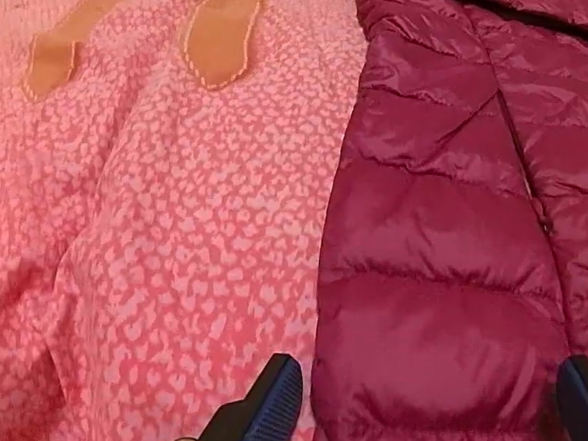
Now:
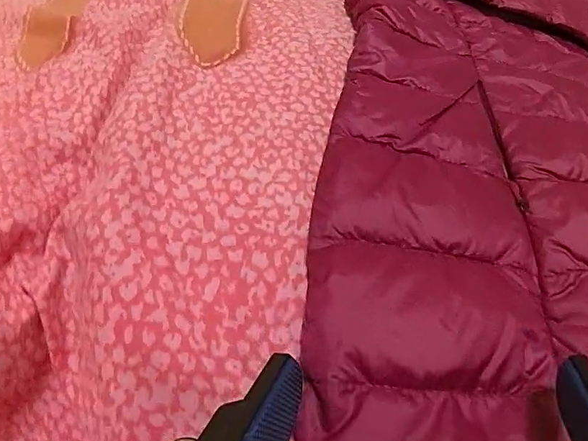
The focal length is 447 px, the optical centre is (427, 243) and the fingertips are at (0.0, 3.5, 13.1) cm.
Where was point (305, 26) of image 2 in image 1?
[315, 41]
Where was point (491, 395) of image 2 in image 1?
[510, 434]
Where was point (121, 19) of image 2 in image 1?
[127, 43]
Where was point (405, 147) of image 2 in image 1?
[420, 168]
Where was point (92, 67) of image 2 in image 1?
[98, 95]
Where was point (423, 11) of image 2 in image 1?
[438, 19]
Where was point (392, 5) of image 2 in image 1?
[405, 14]
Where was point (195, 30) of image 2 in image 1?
[201, 51]
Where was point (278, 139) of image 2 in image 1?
[287, 164]
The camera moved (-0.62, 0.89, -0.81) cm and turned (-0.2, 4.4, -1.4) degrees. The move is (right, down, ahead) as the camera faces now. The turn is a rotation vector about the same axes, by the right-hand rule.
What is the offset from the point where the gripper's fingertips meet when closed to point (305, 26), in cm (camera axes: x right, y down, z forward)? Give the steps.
Same point in image 1: (315, 41)
Lens distortion: too large to triangulate
Depth ≈ 22.5 cm
Right of the camera ≈ -6.9 cm
Down from the camera ≈ -12.3 cm
From the fingertips = (right, down, depth) − fingertips = (-6.9, -12.3, 22.5) − (0.0, 3.5, 13.1) = (-6.9, -15.8, 9.4) cm
Between the fingers? no
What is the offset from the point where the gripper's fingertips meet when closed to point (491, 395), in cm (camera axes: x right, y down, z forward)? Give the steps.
Same point in image 1: (510, 434)
Lens distortion: too large to triangulate
Depth ≈ 12.8 cm
Right of the camera ≈ 1.9 cm
Down from the camera ≈ 4.6 cm
From the fingertips = (right, down, depth) − fingertips = (1.9, 4.6, 12.8) − (0.0, 3.5, 13.1) = (1.9, 1.1, -0.3) cm
Between the fingers? yes
